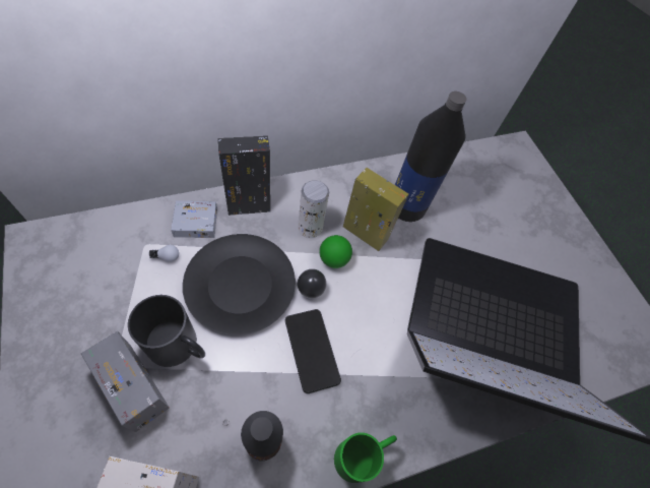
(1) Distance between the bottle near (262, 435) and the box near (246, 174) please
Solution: Estimated: 0.456 m.
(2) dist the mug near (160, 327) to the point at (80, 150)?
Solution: 0.401 m
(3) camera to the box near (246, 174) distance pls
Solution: Looks like 0.814 m.
